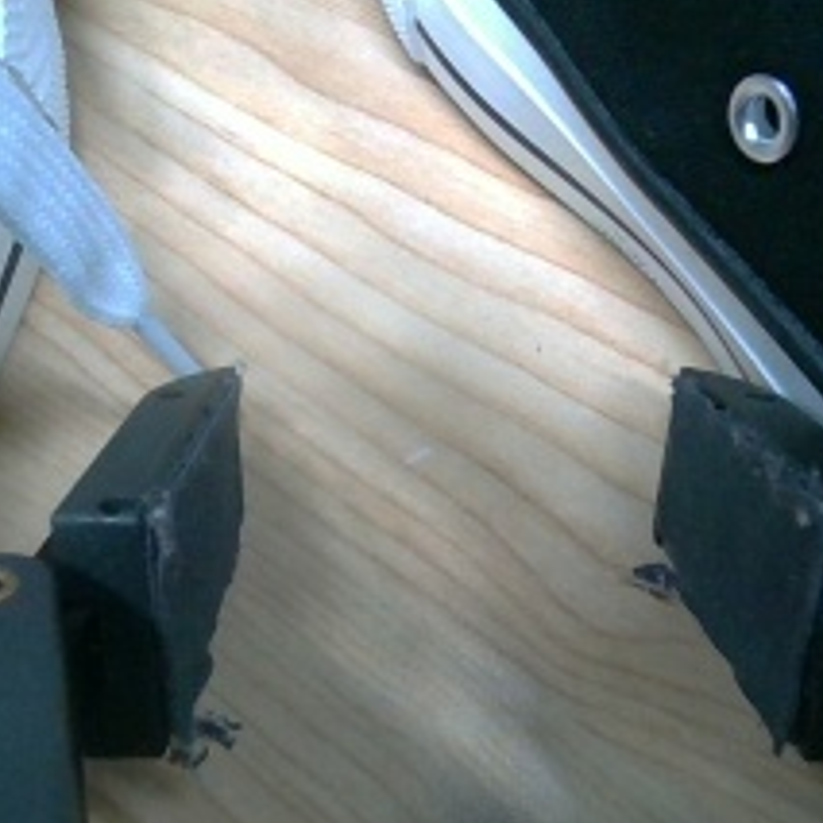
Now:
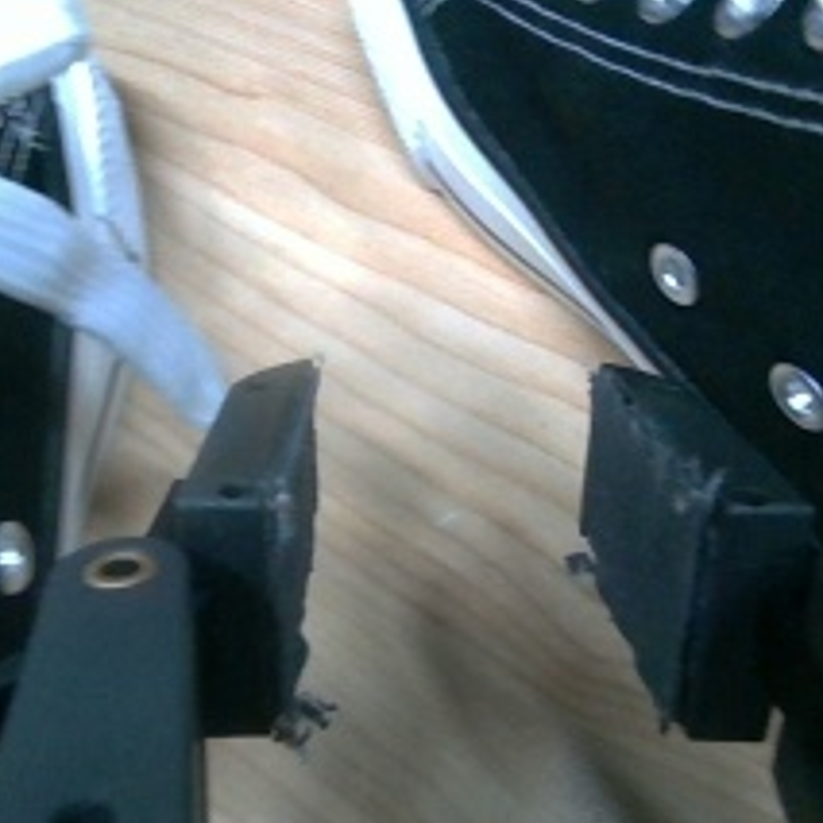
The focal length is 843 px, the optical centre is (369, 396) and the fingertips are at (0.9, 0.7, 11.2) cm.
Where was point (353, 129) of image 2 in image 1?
[328, 5]
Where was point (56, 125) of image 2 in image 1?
out of view
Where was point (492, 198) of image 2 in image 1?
[500, 58]
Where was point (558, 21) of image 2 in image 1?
out of view
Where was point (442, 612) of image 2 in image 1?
[407, 569]
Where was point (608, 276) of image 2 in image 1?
[654, 139]
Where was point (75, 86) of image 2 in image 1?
out of view
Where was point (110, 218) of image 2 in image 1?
[12, 64]
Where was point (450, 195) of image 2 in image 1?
[443, 69]
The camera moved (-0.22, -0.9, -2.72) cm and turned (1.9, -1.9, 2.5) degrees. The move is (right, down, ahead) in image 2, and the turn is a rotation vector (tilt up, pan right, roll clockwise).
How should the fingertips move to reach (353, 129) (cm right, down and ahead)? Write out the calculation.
Match in image 1: (328, 5)
Lens distortion: small
With the camera's turn undone = (328, 5) rotated by (-1.9, 1.9, -2.5) degrees = (340, 40)
Shift in y = 40 − 129 = -89 px
Pixels from centre = 40 − 396 = -356 px
Depth = (focal length × move down − pixels from centre × move ahead) ÷ shift = (843 × (-0.9) − (-356) × (-2.72)) ÷ (-89) = (-758.7 − 968.32) ÷ (-89) = -1727.02 ÷ (-89) = 19.4 cm
Right of the camera = (x − centre x) × depth ÷ focal length = (353 − 369) × 19.4 ÷ 843 = -0.4 cm
Down from the camera = (y − centre y) × depth ÷ focal length = (129 − 396) × 19.4 ÷ 843 = -6.1 cm
Offset = (right, down, depth) − fingertips = (-0.4, -6.1, 19.4) − (0.9, 0.7, 11.2) = (-1.3, -6.8, 8.2) cm
Between the fingers? no
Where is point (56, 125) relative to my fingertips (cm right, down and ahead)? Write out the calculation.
Match in image 1: out of view, so can't triangulate
Estimated depth ≈ 14.7 cm
Right of the camera = (x − centre x) × depth ÷ focal length = (56 − 369) × 14.7 ÷ 843 = -5.5 cm
Down from the camera = (y − centre y) × depth ÷ focal length = (125 − 396) × 14.7 ÷ 843 = -4.7 cm
Offset = (right, down, depth) − fingertips = (-5.5, -4.7, 14.7) − (0.9, 0.7, 11.2) = (-6.4, -5.4, 3.5) cm
Between the fingers? no
